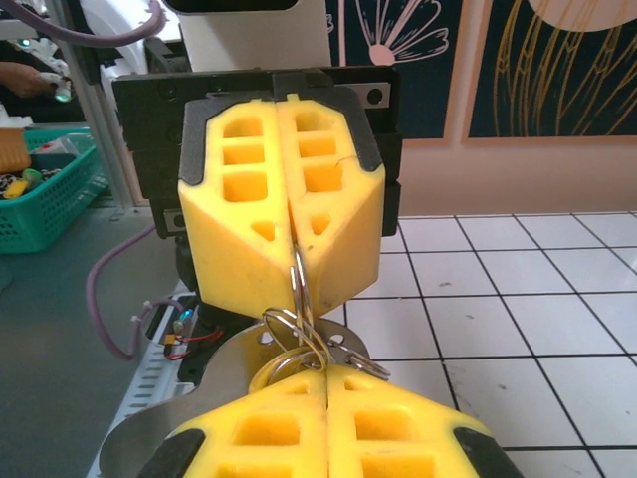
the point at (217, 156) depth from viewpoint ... 9.8 cm
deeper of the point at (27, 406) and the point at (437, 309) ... The point at (437, 309)
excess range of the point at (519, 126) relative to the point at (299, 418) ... 59.9 cm
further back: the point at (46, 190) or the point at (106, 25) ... The point at (46, 190)
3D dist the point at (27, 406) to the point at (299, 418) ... 44.7 cm
